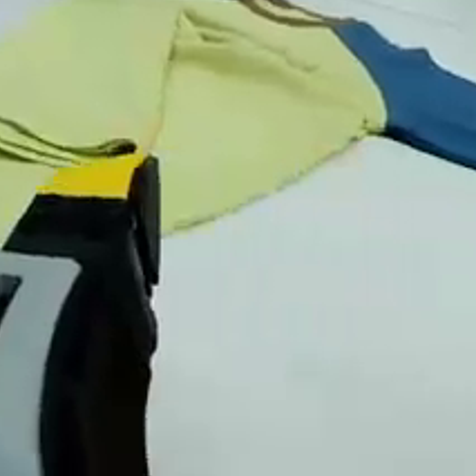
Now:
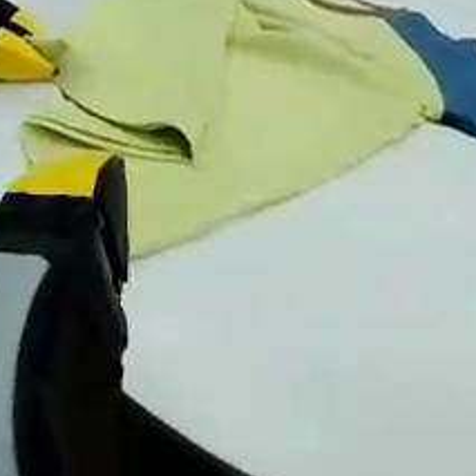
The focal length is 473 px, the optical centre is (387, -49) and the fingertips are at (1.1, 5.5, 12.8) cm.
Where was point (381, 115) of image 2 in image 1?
[321, 127]
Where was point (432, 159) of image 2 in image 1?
[375, 172]
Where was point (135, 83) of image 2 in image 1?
[69, 97]
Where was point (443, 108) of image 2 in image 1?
[386, 120]
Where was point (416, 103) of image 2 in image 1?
[359, 116]
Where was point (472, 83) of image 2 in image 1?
[419, 94]
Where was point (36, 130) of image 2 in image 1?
out of view
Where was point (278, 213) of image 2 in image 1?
[218, 227]
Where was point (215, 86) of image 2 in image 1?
[153, 99]
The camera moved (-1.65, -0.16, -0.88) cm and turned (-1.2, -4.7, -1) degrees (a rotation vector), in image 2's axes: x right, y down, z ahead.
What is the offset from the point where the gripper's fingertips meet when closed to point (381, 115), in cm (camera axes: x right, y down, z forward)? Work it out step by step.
Match in image 1: (321, 127)
Lens distortion: too large to triangulate
Estimated depth: about 30.2 cm
Right of the camera: about -0.4 cm
Down from the camera: about 10.9 cm
From the fingertips = (right, down, depth) - fingertips = (-0.4, 10.9, 30.2) - (1.1, 5.5, 12.8) = (-1.5, 5.4, 17.4) cm
Is that point where the fingertips would close? no
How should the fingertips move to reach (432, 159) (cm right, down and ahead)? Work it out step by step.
Match in image 1: (375, 172)
Lens distortion: too large to triangulate
Estimated depth: about 26.9 cm
Right of the camera: about 2.7 cm
Down from the camera: about 12.8 cm
From the fingertips = (right, down, depth) - fingertips = (2.7, 12.8, 26.9) - (1.1, 5.5, 12.8) = (1.6, 7.3, 14.1) cm
Is that point where the fingertips would close? no
